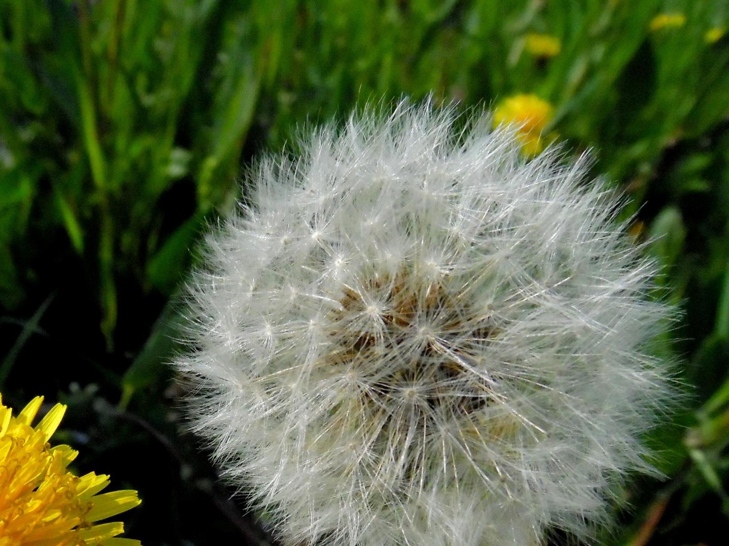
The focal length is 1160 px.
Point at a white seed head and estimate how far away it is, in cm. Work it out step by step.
Location: (425, 347)
Edges: (226, 220), (621, 474)
Span in pixels = √((621 - 226)² + (474 - 220)²) = 470 px
True span ≈ 4.2 cm
Distance = focal length × true span / span in pixels = 1160 × 4.2 / 470 = 10.4 cm
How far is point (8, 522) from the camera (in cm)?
9.2
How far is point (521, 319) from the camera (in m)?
0.10
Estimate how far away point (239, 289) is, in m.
0.11
